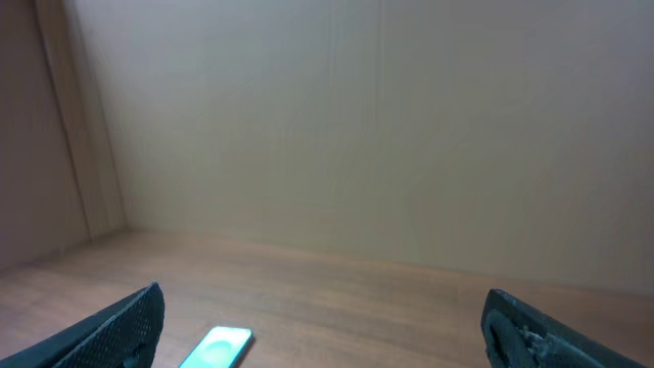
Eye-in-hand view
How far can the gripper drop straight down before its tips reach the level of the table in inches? 10.7 inches.
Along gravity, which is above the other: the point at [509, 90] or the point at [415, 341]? The point at [509, 90].
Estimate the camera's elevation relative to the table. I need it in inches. 12.9 inches.
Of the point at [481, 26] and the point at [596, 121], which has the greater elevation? The point at [481, 26].
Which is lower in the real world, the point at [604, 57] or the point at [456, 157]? The point at [456, 157].
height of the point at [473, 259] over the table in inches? 1.3 inches.
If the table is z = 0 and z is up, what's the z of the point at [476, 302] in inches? 0.0 inches.
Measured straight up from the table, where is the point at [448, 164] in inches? 8.0 inches.
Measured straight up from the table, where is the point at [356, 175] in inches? 7.1 inches.
